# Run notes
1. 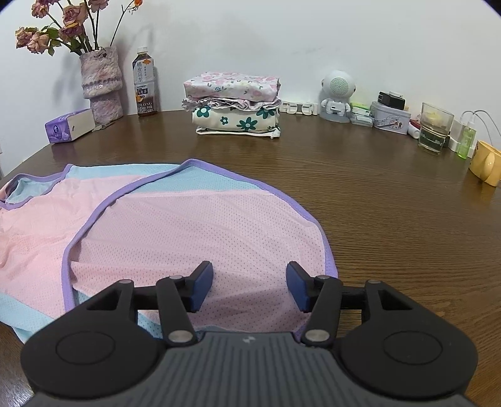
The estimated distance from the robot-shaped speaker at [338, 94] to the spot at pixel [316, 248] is 18 in.
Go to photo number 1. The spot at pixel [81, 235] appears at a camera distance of 8 in.
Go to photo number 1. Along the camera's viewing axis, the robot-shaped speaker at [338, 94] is 19 in out.
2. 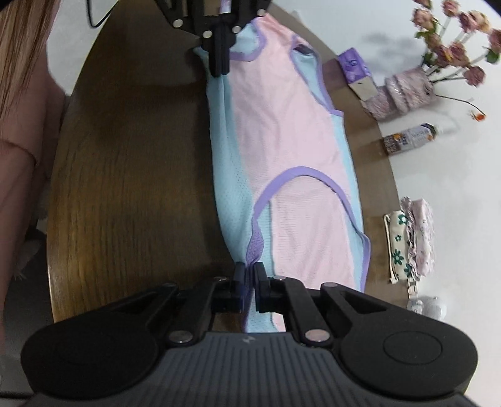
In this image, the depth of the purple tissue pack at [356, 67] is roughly 20 in.
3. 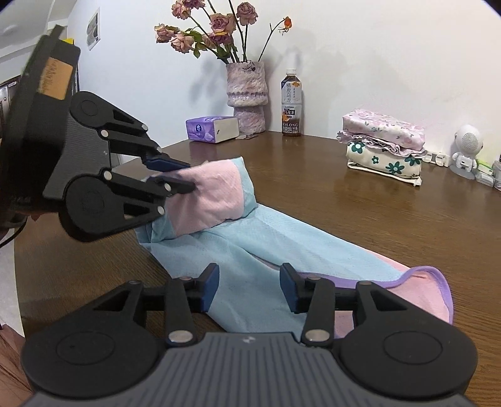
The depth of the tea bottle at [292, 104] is 25 in.
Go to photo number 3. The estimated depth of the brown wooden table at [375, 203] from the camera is 12 in.
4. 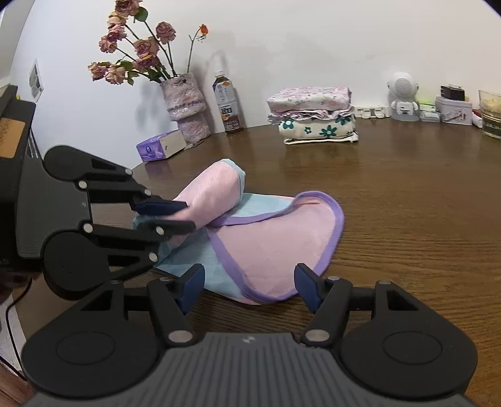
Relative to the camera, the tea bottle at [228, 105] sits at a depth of 26 in.
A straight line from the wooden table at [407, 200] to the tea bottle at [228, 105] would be 24 in long.
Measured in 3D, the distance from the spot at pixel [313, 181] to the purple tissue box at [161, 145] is 19 in.
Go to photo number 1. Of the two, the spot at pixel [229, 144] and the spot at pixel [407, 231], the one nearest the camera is the spot at pixel [407, 231].
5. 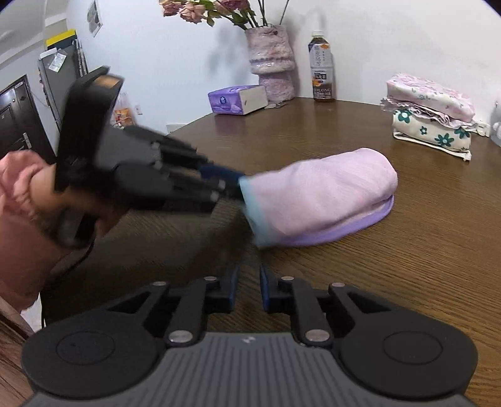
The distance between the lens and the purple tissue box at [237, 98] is 21 in.
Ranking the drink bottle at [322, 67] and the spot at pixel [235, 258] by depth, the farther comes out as the drink bottle at [322, 67].
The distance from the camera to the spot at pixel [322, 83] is 21 in.
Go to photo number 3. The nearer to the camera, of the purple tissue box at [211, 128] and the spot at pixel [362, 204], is the spot at pixel [362, 204].
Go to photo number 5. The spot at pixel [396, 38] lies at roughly 15 in from the camera.
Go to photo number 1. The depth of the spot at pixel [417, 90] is 19 in.
